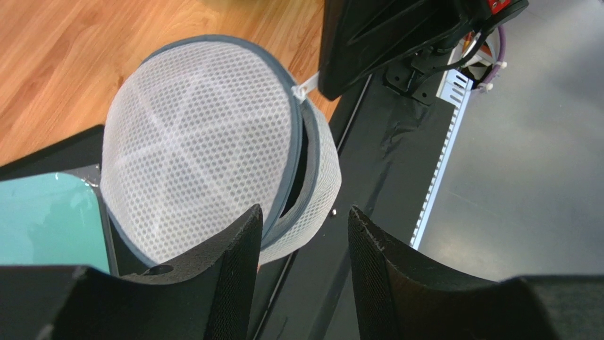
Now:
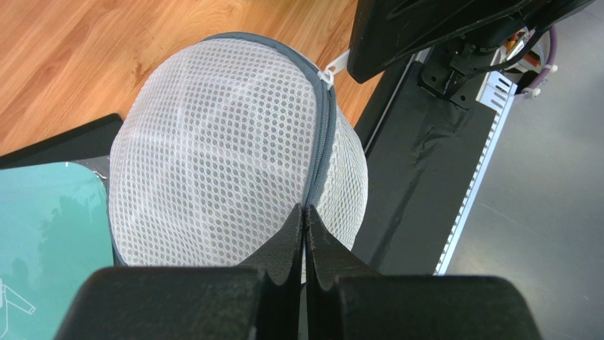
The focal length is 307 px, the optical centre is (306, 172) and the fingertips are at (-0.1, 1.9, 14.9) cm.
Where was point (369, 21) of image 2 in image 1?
[333, 49]
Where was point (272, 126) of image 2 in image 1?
[249, 130]
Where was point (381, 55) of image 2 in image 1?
[346, 75]
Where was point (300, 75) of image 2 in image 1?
[274, 78]
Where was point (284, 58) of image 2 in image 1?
[258, 59]
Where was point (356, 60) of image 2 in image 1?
[325, 81]
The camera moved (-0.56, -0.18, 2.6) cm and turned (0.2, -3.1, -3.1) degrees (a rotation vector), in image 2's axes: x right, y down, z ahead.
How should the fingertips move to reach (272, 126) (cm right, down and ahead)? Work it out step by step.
Same point in image 1: (249, 130)
Lens distortion: small
Without the rotation = (249, 130) rotated by (-0.2, 3.1, 3.1) degrees = (268, 129)
Shift in x = 268 - 272 = -4 px, too small to triangulate
Estimated depth: about 15.7 cm
Right of the camera = (x - centre x) * depth / focal length = (272 - 306) * 15.7 / 307 = -1.7 cm
Down from the camera = (y - centre y) * depth / focal length = (126 - 172) * 15.7 / 307 = -2.4 cm
From the fingertips = (right, down, depth) - fingertips = (-1.7, -2.4, 15.7) - (-0.1, 1.9, 14.9) = (-1.6, -4.3, 0.8) cm
Between the fingers? no
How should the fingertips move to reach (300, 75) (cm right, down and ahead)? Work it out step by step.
Same point in image 1: (274, 78)
Lens distortion: small
Without the rotation = (274, 78) rotated by (-0.2, 3.1, 3.1) degrees = (296, 78)
Shift in x = 296 - 300 = -4 px, too small to triangulate
Estimated depth: about 16.2 cm
Right of the camera = (x - centre x) * depth / focal length = (300 - 306) * 16.2 / 307 = -0.3 cm
Down from the camera = (y - centre y) * depth / focal length = (75 - 172) * 16.2 / 307 = -5.1 cm
From the fingertips = (right, down, depth) - fingertips = (-0.3, -5.1, 16.2) - (-0.1, 1.9, 14.9) = (-0.2, -7.0, 1.3) cm
Between the fingers? no
